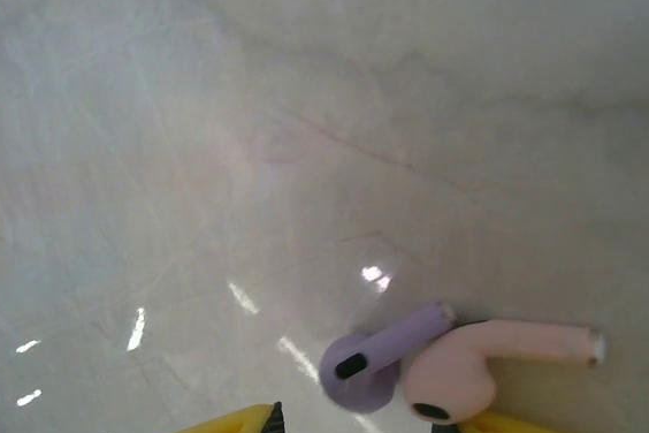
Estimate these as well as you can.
If motion from the purple earbud at <373, 359>'s position to the pink earbud at <482, 365>'s position continued one more equal step, would it end up to the right or left of the pink earbud at <482, 365>?
right
For someone standing in front of the camera and facing it, is the pink earbud at <482, 365> to their right or left?
left
